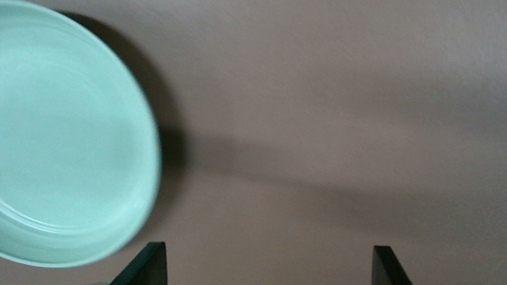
(1) How far ahead along the tool axis is the blue plate located at (81, 152) from the TCP?
Solution: 0.111 m.
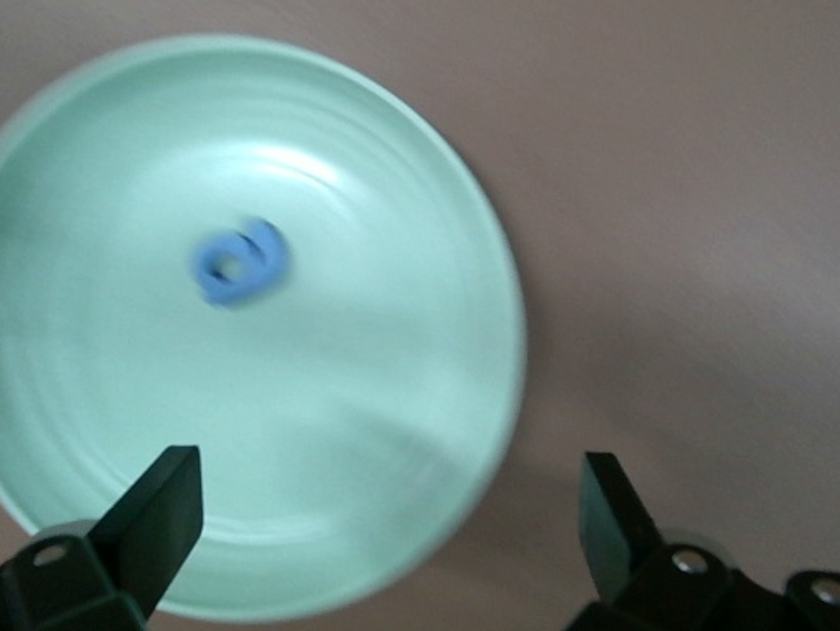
(2) How far ahead along the tool axis is the green plate located at (348, 397) from the TCP?
Solution: 0.075 m.
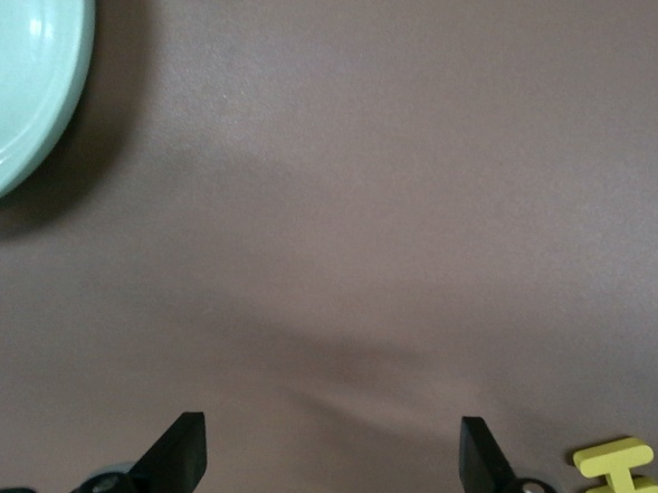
(3) How far ahead along the tool axis is the plate located at (46, 34) from the TCP?
Solution: 0.034 m.
